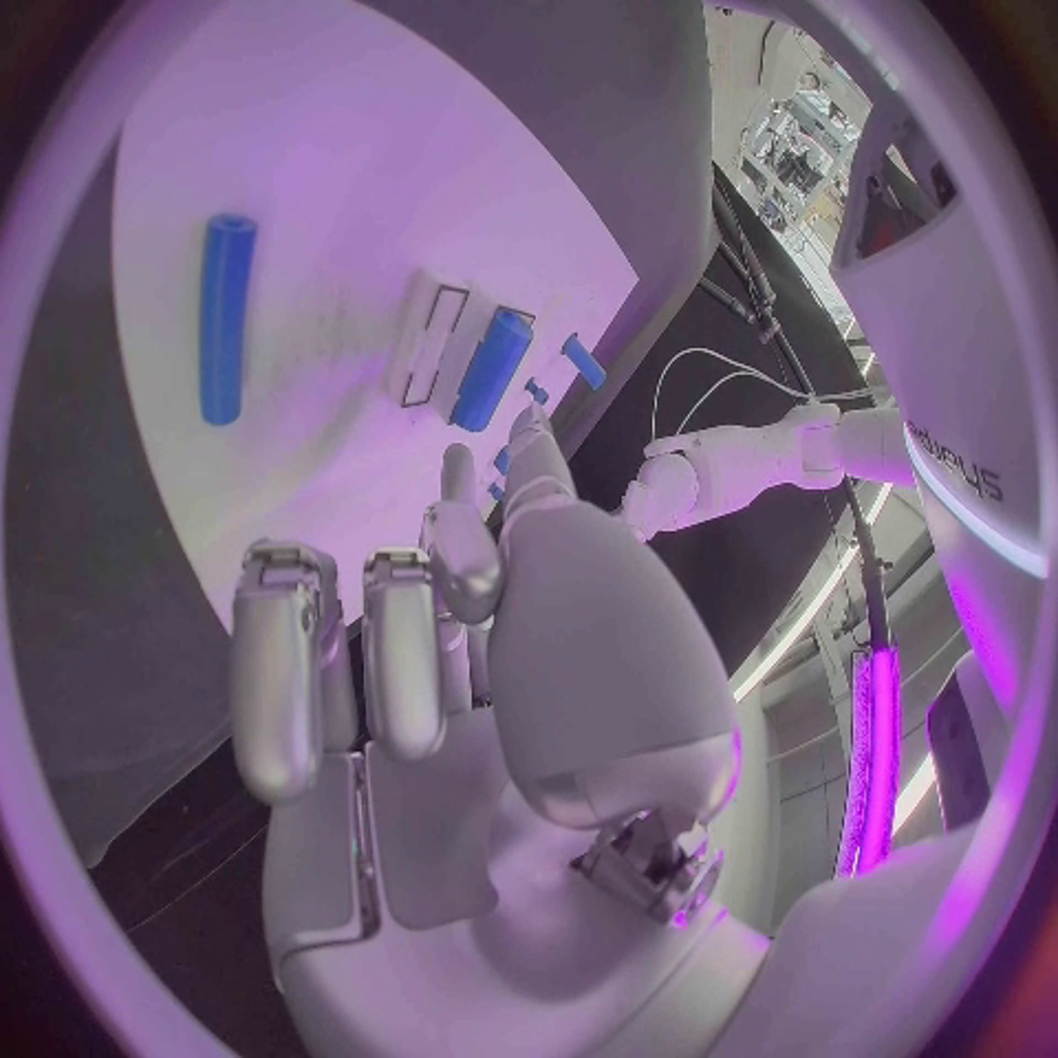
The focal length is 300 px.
**What's the block located at x=492, y=366's width? Answer in m. Return JSON.**
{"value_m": 0.023}

**What's the camera depth reading for the block located at x=492, y=366? Answer in m. Return JSON.**
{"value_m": 0.155}

